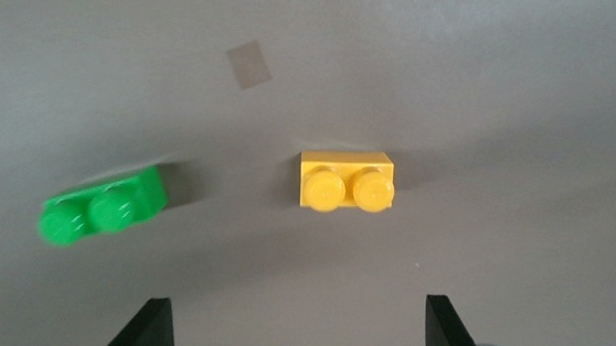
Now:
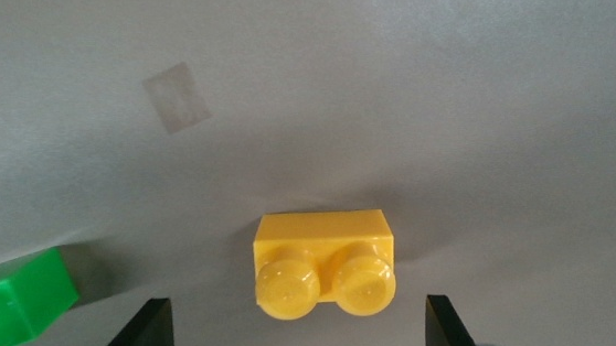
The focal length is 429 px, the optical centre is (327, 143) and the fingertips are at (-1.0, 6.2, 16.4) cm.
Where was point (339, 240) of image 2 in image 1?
[357, 165]
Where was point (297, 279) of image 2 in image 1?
[330, 182]
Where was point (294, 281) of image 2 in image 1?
[328, 184]
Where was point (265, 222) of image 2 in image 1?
[305, 153]
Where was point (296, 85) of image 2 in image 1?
[332, 61]
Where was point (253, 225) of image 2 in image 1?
[296, 157]
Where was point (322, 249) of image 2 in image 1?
[346, 170]
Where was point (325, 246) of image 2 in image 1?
[348, 168]
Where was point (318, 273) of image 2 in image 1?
[343, 182]
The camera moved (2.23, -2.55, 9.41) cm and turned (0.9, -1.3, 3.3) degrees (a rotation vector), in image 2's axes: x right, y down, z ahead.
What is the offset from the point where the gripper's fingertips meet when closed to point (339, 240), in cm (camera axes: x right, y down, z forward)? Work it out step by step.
In image 1: (357, 165)
Lens distortion: small
Corrected for the turn = (357, 165) rotated by (-0.9, 1.3, -3.3) degrees = (368, 170)
Disparity in y = 170 - 240 = -70 px
Pixels from centre = 170 - 143 = 27 px
Depth = (focal length * move down - pixels from centre * move ahead) / disparity = (429 * (-2.55) - 27 * 9.41) / (-70) = (-1093.95 - 254.07) / (-70) = -1348.02 / (-70) = 19.3 cm
Right of the camera = (x - centre x) * depth / focal length = (339 - 327) * 19.3 / 429 = 0.5 cm
Down from the camera = (y - centre y) * depth / focal length = (240 - 143) * 19.3 / 429 = 4.4 cm
From the fingertips = (right, down, depth) - fingertips = (0.5, 4.4, 19.3) - (-1.0, 6.2, 16.4) = (1.5, -1.8, 2.9) cm
If I closed now, would that point be between the fingertips? no
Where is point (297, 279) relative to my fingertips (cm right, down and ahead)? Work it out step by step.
In image 1: (330, 182)
Lens distortion: small
Corrected for the turn = (330, 182) rotated by (-0.9, 1.3, -3.3) degrees = (342, 188)
Disparity in y = 188 - 279 = -91 px
Pixels from centre = 188 - 143 = 45 px
Depth = (focal length * move down - pixels from centre * move ahead) / disparity = (429 * (-2.55) - 45 * 9.41) / (-91) = (-1093.95 - 423.45) / (-91) = -1517.4 / (-91) = 16.7 cm
Right of the camera = (x - centre x) * depth / focal length = (297 - 327) * 16.7 / 429 = -1.2 cm
Down from the camera = (y - centre y) * depth / focal length = (279 - 143) * 16.7 / 429 = 5.3 cm
From the fingertips = (right, down, depth) - fingertips = (-1.2, 5.3, 16.7) - (-1.0, 6.2, 16.4) = (-0.2, -0.9, 0.3) cm
If I closed now, would that point be between the fingertips? yes
